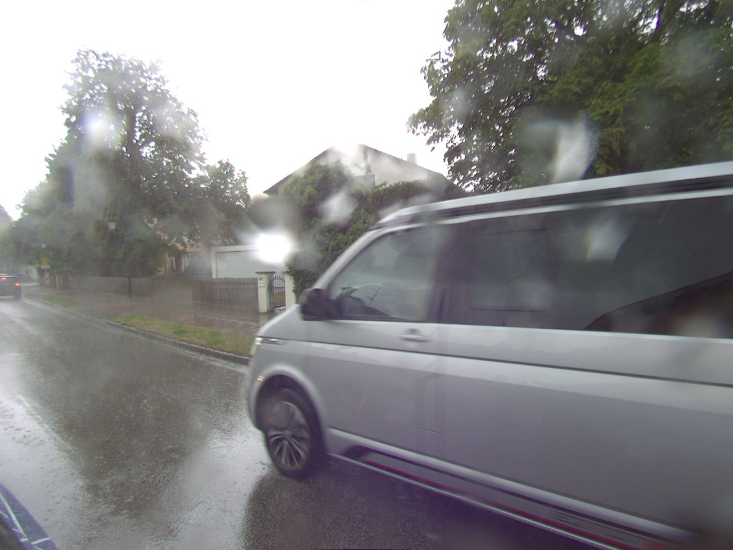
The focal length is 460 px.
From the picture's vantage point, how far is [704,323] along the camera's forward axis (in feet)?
5.89

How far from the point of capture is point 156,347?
33.7 ft

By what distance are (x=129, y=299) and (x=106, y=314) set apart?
7.62m

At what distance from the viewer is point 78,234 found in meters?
31.9

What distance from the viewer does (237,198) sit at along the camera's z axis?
107ft

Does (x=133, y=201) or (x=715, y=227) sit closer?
(x=715, y=227)

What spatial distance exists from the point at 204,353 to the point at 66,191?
31339 mm

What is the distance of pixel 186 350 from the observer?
32.0ft

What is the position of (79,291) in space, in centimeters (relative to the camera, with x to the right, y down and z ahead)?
(-2208, 124, 3506)

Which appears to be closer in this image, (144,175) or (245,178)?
(144,175)

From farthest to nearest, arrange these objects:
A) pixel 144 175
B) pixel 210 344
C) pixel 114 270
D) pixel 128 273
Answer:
pixel 114 270 → pixel 128 273 → pixel 144 175 → pixel 210 344

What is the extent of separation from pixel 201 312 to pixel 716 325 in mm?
18689

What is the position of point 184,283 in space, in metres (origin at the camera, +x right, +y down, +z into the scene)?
(-11.23, 0.53, 28.12)

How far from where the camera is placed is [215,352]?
927cm

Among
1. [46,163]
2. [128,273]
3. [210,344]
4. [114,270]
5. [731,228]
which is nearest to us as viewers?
[731,228]

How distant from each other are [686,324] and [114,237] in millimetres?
31574

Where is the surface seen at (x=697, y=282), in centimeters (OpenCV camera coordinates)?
(136, 3, 189)

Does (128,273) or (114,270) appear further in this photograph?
(114,270)

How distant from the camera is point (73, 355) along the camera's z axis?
29.9 feet

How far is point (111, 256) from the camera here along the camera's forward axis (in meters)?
29.4

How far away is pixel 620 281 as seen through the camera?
2.03 meters

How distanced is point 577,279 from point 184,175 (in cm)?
3083

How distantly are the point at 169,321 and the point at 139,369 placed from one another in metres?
17.8
